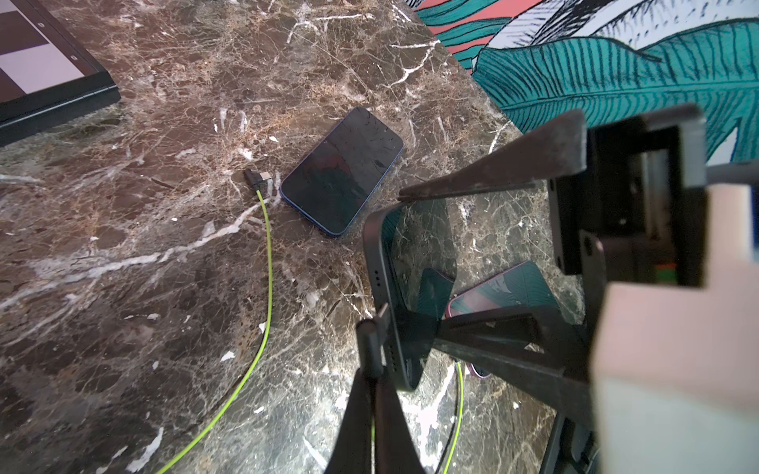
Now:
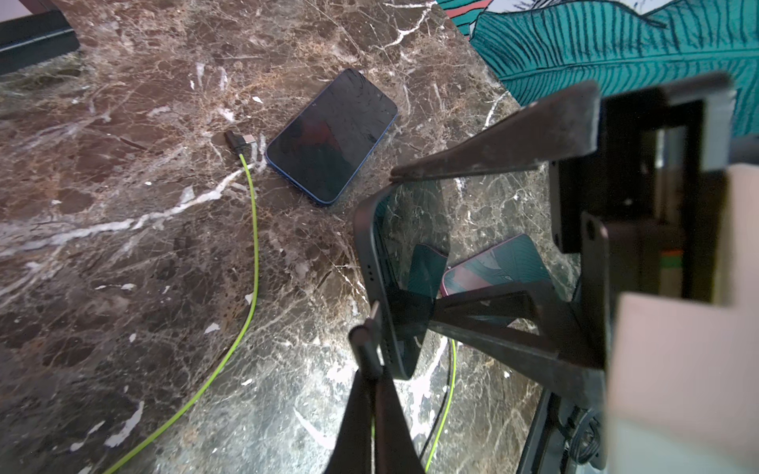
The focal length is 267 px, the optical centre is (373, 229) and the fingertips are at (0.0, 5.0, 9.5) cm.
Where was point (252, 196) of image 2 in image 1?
[267, 229]
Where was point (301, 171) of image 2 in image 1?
[313, 204]
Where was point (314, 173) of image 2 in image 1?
[324, 205]
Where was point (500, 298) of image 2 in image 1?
[505, 319]
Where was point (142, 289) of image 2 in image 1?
[165, 319]
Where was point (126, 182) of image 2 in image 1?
[155, 219]
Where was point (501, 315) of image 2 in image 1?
[507, 337]
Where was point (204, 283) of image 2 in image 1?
[222, 312]
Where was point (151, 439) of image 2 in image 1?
[169, 465]
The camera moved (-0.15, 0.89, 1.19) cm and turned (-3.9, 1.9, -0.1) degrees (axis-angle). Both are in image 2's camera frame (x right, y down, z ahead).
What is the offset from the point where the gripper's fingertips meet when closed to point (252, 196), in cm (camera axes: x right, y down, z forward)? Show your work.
Match in image 1: (267, 229)
Lens distortion: small, but non-square pixels can throw off triangulation
Estimated depth ≈ 20.1 cm
Right of the camera ≈ -9.1 cm
Down from the camera ≈ -2.3 cm
Offset = (right, down, depth) − fingertips = (-9.1, -2.3, 20.1) − (0.0, 5.0, 9.5) = (-9.1, -7.3, 10.6) cm
If I closed now, would that point be between the fingertips? no
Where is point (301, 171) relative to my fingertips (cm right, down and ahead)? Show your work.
Match in image 1: (313, 204)
Lens distortion: small, but non-square pixels can throw off triangulation
Estimated depth ≈ 22.8 cm
Right of the camera ≈ -6.1 cm
Down from the camera ≈ -4.6 cm
Offset = (right, down, depth) − fingertips = (-6.1, -4.6, 22.8) − (0.0, 5.0, 9.5) = (-6.1, -9.6, 13.3) cm
If I closed now, would that point be between the fingertips? no
